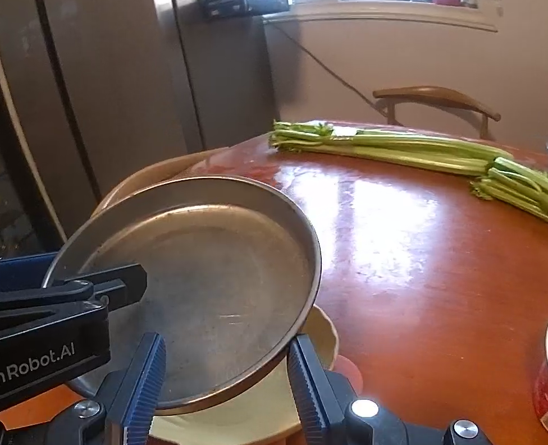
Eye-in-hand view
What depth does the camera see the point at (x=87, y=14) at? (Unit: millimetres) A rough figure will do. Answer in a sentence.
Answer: The point at (x=87, y=14) has a depth from the camera of 769 millimetres.
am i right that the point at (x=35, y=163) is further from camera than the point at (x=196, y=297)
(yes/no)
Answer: Yes
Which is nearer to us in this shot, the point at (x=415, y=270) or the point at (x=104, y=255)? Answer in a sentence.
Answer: Comparing the point at (x=415, y=270) and the point at (x=104, y=255), the smaller distance from the camera belongs to the point at (x=104, y=255).
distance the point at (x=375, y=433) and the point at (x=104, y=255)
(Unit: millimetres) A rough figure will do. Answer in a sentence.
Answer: From the point at (x=375, y=433) to the point at (x=104, y=255) it is 163 millimetres.
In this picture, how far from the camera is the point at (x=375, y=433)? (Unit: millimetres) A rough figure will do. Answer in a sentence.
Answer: In camera coordinates, the point at (x=375, y=433) has a depth of 66 millimetres.
